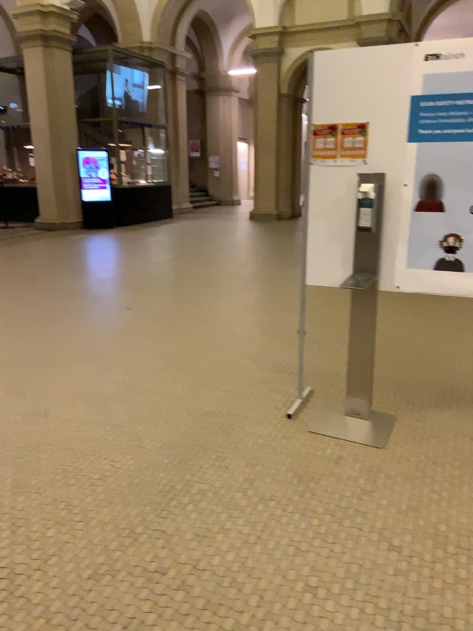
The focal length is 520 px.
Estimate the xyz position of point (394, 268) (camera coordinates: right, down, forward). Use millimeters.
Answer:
(833, -209, 2746)

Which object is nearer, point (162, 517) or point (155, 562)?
point (155, 562)

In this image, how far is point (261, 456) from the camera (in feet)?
8.50

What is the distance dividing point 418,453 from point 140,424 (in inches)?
58.1

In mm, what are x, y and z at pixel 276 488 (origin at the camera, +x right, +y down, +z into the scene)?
(180, 799, 2328)

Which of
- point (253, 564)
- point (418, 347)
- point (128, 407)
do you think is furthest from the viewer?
point (418, 347)

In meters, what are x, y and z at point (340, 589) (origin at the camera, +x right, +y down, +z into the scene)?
(0.35, 0.95, 1.76)

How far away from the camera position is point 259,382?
137 inches

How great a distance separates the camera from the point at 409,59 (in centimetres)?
249

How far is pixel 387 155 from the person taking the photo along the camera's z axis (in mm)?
2625

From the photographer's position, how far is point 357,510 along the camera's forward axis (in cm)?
216

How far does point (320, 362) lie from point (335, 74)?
1952mm

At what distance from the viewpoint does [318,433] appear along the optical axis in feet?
9.20

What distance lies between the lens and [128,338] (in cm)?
434

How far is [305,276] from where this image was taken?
9.60ft

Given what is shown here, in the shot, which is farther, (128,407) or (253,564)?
(128,407)

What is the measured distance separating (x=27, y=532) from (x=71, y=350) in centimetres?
215

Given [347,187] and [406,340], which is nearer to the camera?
[347,187]

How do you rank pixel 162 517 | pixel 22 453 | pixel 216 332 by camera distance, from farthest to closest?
pixel 216 332 → pixel 22 453 → pixel 162 517

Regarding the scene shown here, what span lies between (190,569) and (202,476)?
1.93ft

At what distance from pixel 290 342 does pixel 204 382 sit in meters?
0.99

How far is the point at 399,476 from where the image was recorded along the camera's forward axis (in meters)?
2.40

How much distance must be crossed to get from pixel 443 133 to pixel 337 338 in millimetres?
2123
